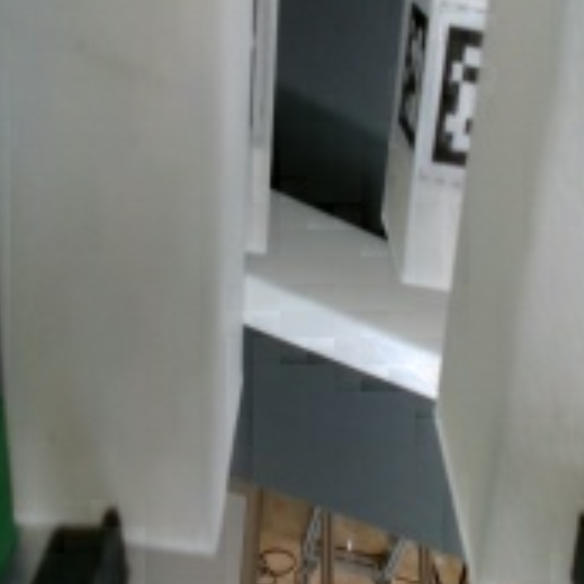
Operator: At what distance from the camera does the spot at (x=437, y=558) appear? Answer in a sentence.
Robot: The spot at (x=437, y=558) sits about 2.1 meters away.
Operator: At what distance from the camera does the spot at (x=389, y=82) appear? Answer in a sentence.
Robot: The spot at (x=389, y=82) sits about 0.2 meters away.
Operator: At what distance from the camera does the spot at (x=356, y=538) appear? Answer in a sentence.
Robot: The spot at (x=356, y=538) sits about 2.0 meters away.
Operator: At what distance from the camera does the spot at (x=271, y=288) appear? Answer in a sentence.
Robot: The spot at (x=271, y=288) sits about 0.2 meters away.
Operator: At what distance from the camera does the spot at (x=261, y=582) appear? Answer in a sentence.
Robot: The spot at (x=261, y=582) sits about 2.3 meters away.
Operator: At what distance from the camera does the spot at (x=383, y=8) appear? Answer in a sentence.
Robot: The spot at (x=383, y=8) sits about 0.2 meters away.
Operator: What's the z-distance of the spot at (x=224, y=568) from the camera? Tell me briefly.
Robot: 1.6 meters, roughly.
Operator: The spot at (x=356, y=538) from the spot at (x=224, y=568), distance? Tell me briefly.
Robot: 0.6 meters
